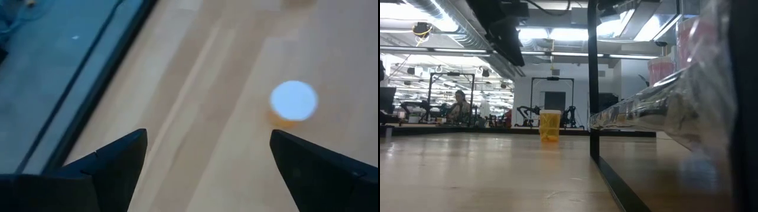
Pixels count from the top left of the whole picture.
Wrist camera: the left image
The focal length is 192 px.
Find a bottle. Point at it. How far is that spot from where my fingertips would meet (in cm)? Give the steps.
Where the fingertips would meet: at (208, 141), depth ≈ 11.0 cm
Bottle: at (293, 101), depth ≈ 20.5 cm
Forward = object depth − fingertip depth = 20.5 − 11.0 = 9.5 cm
Right of the fingertips ≈ 10.0 cm
Down from the fingertips ≈ -2.6 cm
Straight-line distance = √(forward² + right² + down²) = √(9.5² + 10.0² + (-2.6)²) = 14.0 cm
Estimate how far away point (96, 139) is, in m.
0.345
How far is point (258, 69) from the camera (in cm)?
29.7
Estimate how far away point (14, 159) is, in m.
1.529
